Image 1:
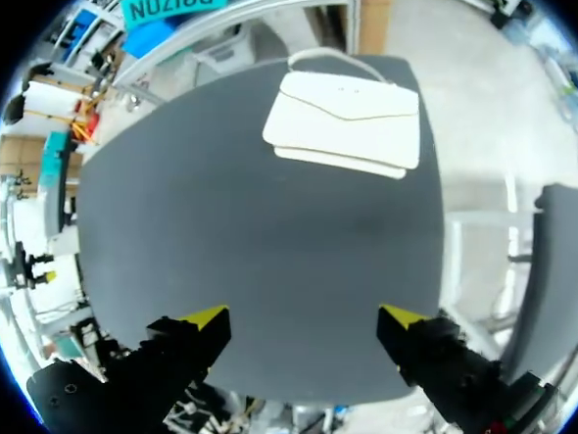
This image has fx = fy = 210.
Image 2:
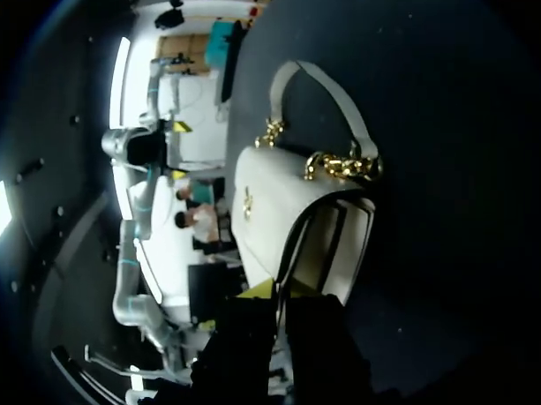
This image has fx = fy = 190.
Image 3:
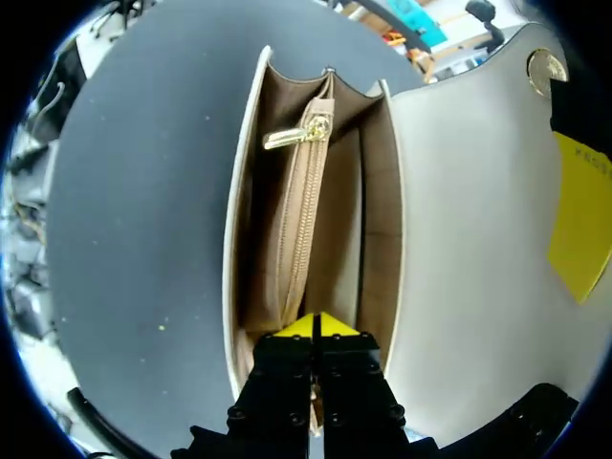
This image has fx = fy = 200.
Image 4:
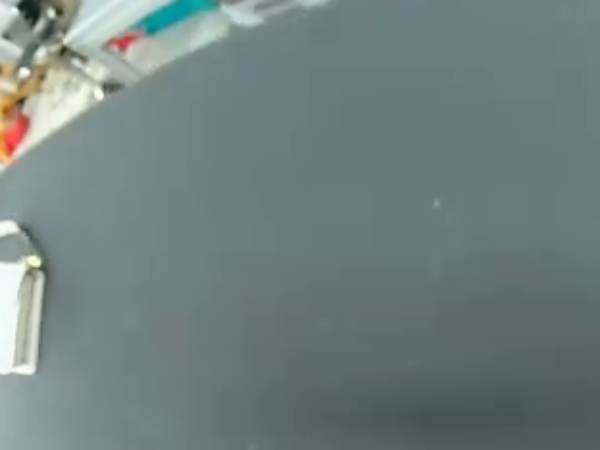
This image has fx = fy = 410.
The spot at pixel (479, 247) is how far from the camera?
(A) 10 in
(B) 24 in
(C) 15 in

A

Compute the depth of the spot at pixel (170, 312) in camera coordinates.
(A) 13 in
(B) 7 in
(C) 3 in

A

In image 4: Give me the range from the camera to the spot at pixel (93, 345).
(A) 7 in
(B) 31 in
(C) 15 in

C

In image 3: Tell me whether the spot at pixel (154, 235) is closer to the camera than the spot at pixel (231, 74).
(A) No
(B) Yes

B

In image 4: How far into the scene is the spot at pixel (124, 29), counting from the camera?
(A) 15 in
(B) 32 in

B

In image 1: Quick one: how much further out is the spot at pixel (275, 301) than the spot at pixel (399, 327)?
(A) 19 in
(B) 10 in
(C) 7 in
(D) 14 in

B

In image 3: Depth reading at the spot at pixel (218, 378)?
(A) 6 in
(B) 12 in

A

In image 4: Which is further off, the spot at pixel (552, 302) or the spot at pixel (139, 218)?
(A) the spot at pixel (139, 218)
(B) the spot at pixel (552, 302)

A

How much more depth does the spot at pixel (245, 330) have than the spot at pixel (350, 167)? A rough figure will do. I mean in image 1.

2 in

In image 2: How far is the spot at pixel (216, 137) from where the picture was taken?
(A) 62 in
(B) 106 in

B

